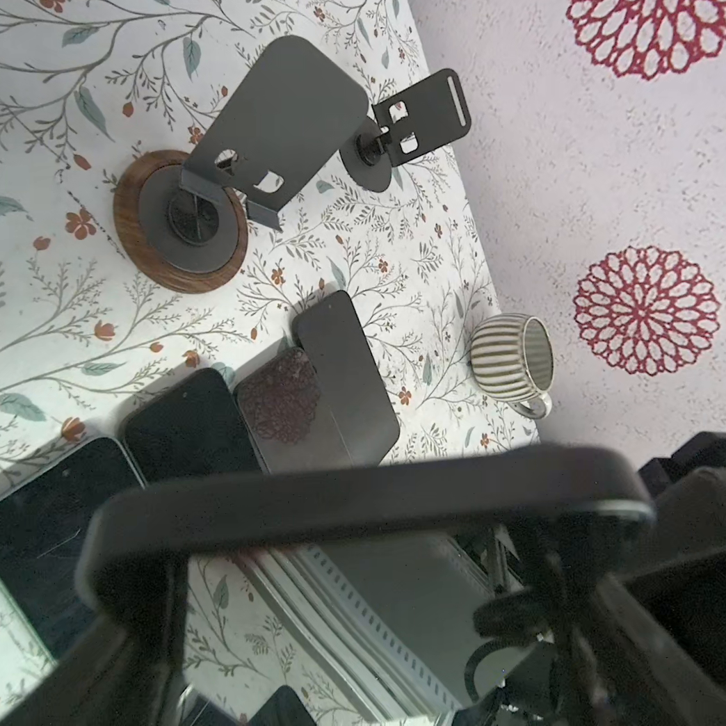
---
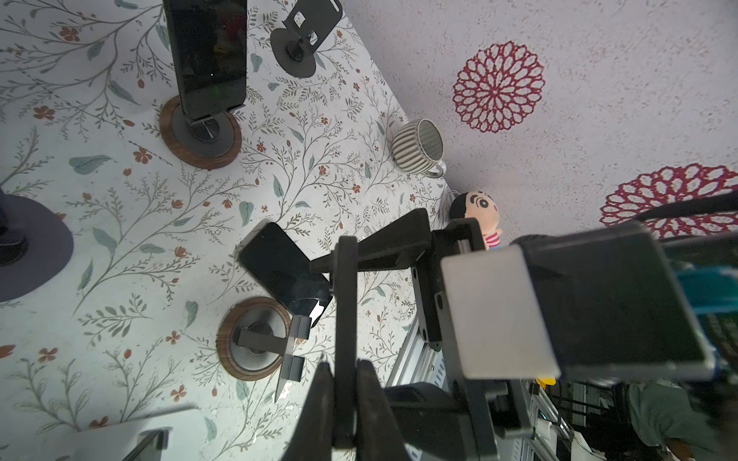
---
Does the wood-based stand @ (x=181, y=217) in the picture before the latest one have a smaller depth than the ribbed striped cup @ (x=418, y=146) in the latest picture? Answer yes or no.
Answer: Yes.
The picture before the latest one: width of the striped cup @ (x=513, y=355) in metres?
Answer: About 0.108 metres.
